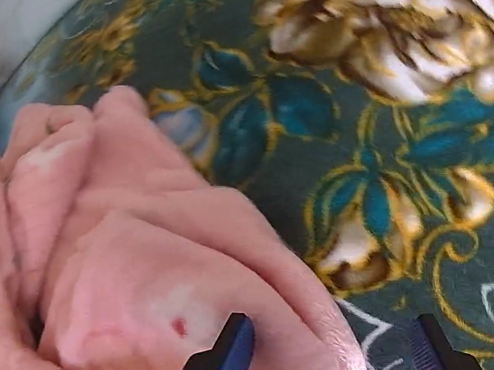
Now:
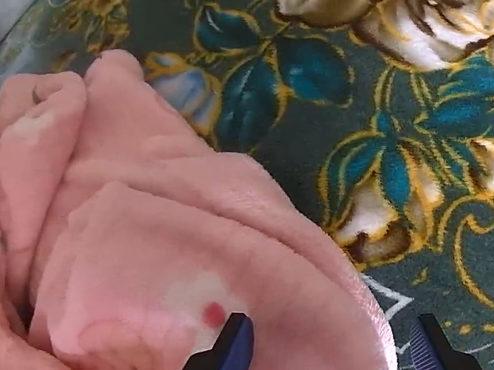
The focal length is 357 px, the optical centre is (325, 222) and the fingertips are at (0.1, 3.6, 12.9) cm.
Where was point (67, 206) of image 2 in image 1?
[76, 231]
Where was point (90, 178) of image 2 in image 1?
[97, 206]
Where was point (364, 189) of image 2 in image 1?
[347, 220]
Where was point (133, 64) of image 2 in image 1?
[138, 101]
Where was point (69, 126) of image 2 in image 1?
[79, 157]
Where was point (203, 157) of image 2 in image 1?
[199, 190]
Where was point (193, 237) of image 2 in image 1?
[188, 263]
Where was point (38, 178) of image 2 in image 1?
[50, 205]
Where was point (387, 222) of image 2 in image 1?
[368, 251]
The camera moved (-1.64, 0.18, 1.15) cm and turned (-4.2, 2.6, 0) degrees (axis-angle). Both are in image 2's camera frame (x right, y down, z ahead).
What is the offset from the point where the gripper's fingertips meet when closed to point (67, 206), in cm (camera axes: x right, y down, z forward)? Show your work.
Same point in image 1: (76, 231)
Lens distortion: large, but it mostly cancels out here
With the camera's turn undone = (76, 231) rotated by (4.2, -2.6, 0) degrees = (51, 205)
Shift in x = 51 - 67 = -16 px
Pixels from centre = 51 - 325 = -274 px
Depth = (focal length * move right - pixels from centre * move ahead) / shift = (357 * (-1.64) - (-274) * 1.15) / (-16) = (-585.48 - (-315.1)) / (-16) = -270.38 / (-16) = 16.9 cm
Right of the camera ≈ -15.2 cm
Down from the camera ≈ -1.0 cm
Offset = (right, down, depth) - fingertips = (-15.2, -1.0, 16.9) - (0.1, 3.6, 12.9) = (-15.3, -4.6, 4.0) cm
Between the fingers? no
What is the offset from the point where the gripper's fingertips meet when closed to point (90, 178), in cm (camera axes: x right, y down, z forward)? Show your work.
Same point in image 1: (97, 206)
Lens distortion: large, but it mostly cancels out here
With the camera's turn undone = (97, 206) rotated by (4.2, -2.6, 0) degrees = (72, 179)
Shift in x = 72 - 90 = -18 px
Pixels from centre = 72 - 325 = -253 px
Depth = (focal length * move right - pixels from centre * move ahead) / shift = (357 * (-1.64) - (-253) * 1.15) / (-18) = (-585.48 - (-290.95)) / (-18) = -294.53 / (-18) = 16.4 cm
Right of the camera ≈ -13.0 cm
Down from the camera ≈ -2.4 cm
Offset = (right, down, depth) - fingertips = (-13.0, -2.4, 16.4) - (0.1, 3.6, 12.9) = (-13.1, -6.0, 3.5) cm
Between the fingers? no
